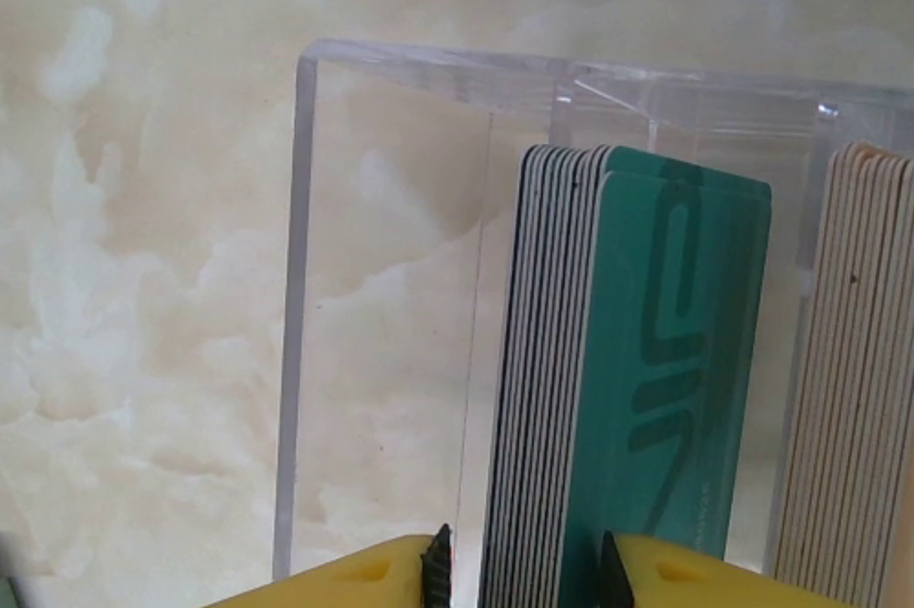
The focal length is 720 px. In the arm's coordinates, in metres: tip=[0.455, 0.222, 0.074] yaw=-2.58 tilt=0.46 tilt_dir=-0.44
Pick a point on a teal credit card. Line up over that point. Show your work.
Teal credit card: at (679, 251)
Spot straight below the gripper: (524, 571)
Error right in the image ~ 0.018 m
Error up in the image ~ 0.042 m
Image right, in the arm's axes = (cos(yaw), sin(yaw)) = (cos(-2.58), sin(-2.58)) = (-0.846, -0.533)
Image up, in the arm's axes = (-sin(yaw), cos(yaw)) = (0.533, -0.846)
Move = error right * image right + error up * image up = 0.018 * (-0.846, -0.533) + 0.042 * (0.533, -0.846) = (0.007, -0.045) m
Target = tip + move = (0.455, 0.222) + (0.007, -0.045) = (0.462, 0.177) m
Length of the move = sqrt(0.007**2 + (-0.045)**2) = 0.046 m
Already lined up (within 0.02 m)? 0.046 >= 0.02, so no
